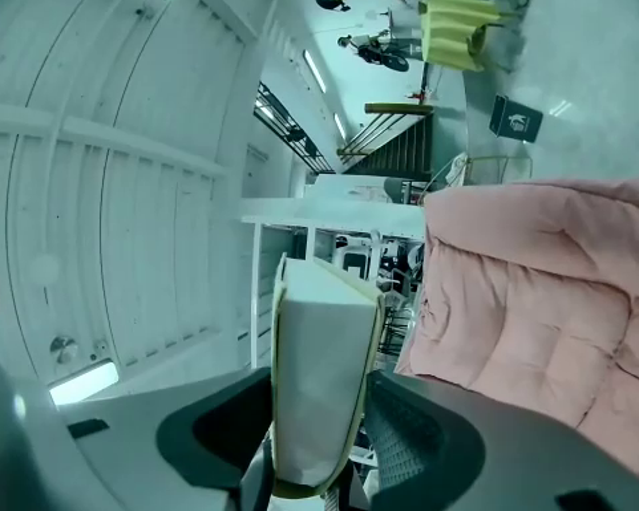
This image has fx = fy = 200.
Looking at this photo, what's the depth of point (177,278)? 185.5 cm.
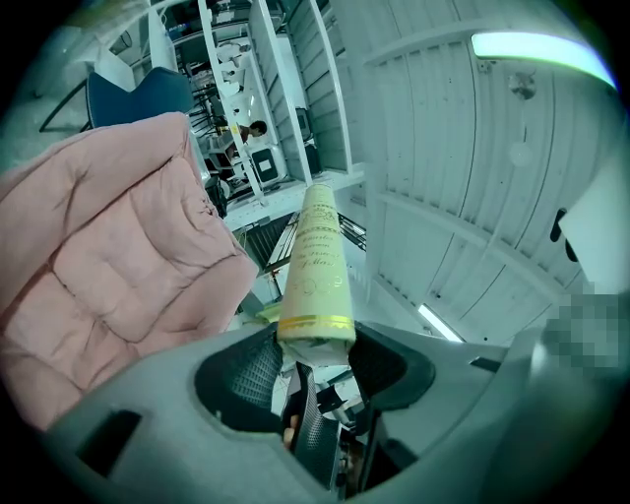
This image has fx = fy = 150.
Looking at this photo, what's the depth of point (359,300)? 422.8 cm.
